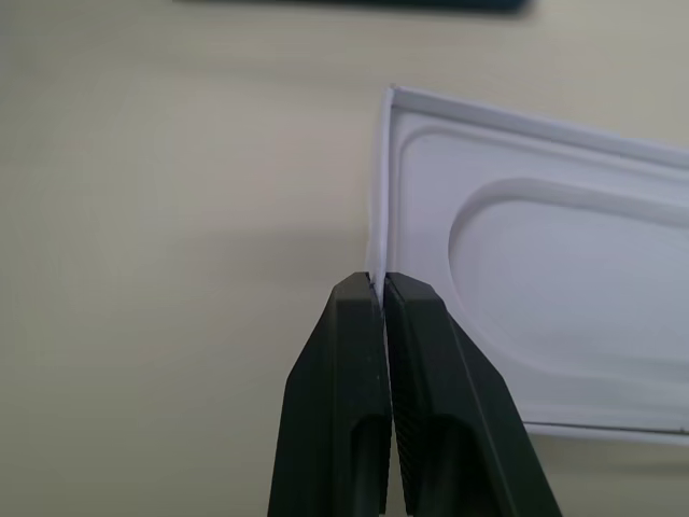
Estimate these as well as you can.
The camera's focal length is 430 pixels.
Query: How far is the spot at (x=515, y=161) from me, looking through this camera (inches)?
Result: About 5.0 in
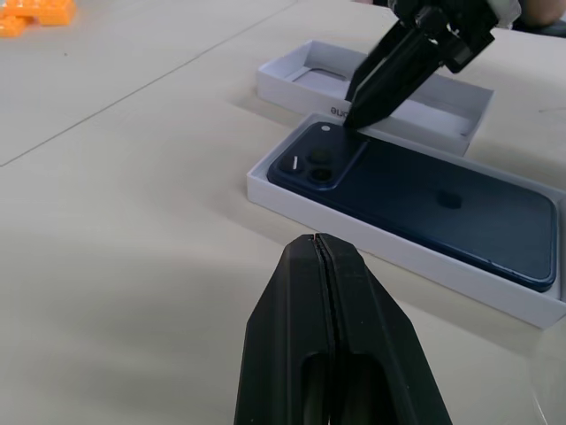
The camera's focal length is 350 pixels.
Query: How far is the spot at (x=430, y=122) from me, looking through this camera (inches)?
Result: About 10.9 in
